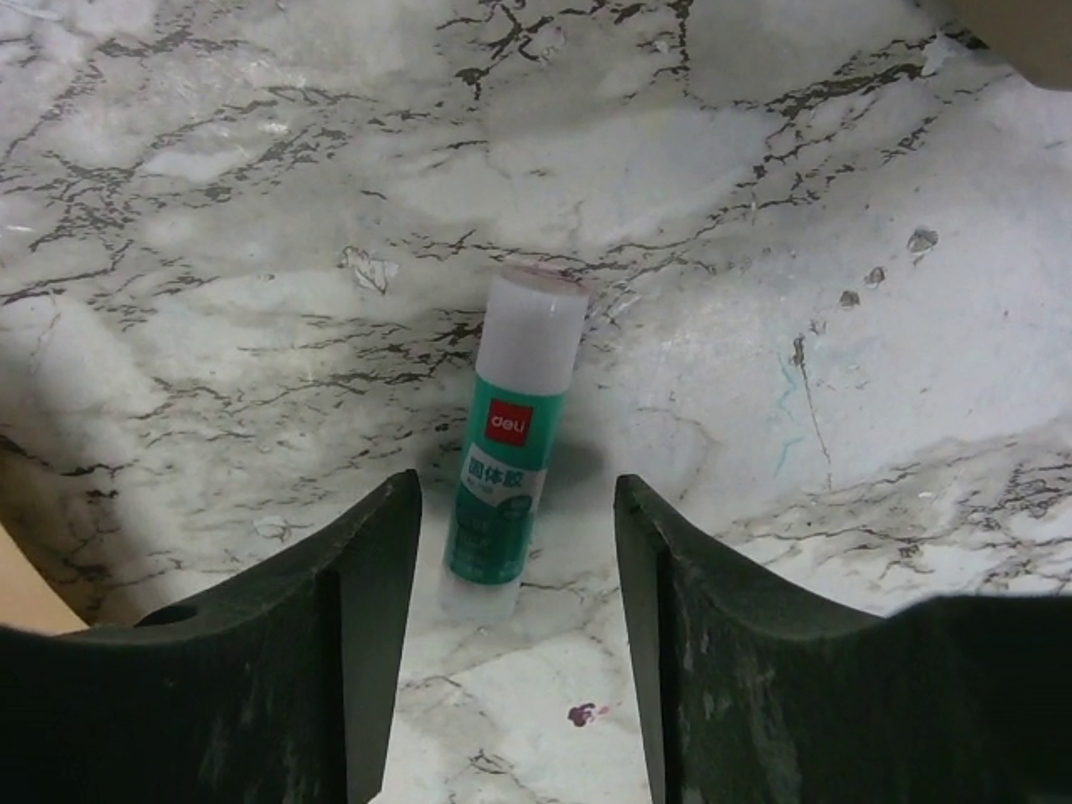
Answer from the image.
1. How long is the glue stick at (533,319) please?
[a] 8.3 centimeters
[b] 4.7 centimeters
[a]
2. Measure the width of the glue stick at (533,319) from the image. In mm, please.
18 millimeters
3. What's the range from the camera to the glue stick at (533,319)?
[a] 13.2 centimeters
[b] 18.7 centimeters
[a]
